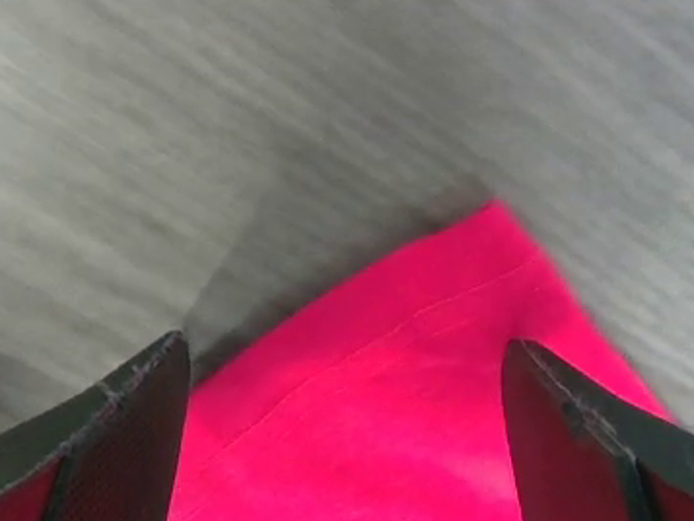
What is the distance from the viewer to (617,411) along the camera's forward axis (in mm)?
102

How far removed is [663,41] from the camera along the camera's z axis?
137 millimetres

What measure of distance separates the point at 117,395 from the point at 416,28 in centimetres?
7.9

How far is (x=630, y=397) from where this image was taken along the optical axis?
0.536 feet

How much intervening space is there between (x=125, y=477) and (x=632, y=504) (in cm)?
6.5

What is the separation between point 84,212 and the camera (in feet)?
0.47

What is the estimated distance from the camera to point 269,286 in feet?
0.49

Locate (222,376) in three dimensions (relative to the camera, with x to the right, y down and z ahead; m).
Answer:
(-0.025, 0.023, 0.155)

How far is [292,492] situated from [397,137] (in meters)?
0.08

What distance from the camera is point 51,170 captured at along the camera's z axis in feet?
0.46

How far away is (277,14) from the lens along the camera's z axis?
5.18 inches

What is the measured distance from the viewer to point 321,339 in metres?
0.15

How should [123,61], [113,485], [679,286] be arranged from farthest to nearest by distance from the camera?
[679,286]
[123,61]
[113,485]

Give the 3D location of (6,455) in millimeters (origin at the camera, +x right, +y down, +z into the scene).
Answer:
(-39, 22, 88)

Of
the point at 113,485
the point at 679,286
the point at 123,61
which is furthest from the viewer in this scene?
the point at 679,286

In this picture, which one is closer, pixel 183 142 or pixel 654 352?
pixel 183 142

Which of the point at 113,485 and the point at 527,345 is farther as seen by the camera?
the point at 527,345

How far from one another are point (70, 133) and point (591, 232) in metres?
0.10

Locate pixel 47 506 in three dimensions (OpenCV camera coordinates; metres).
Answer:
(-0.031, 0.025, 0.079)

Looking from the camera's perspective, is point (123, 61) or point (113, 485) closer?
point (113, 485)

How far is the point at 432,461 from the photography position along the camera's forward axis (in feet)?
0.54

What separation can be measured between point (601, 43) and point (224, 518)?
4.86 inches
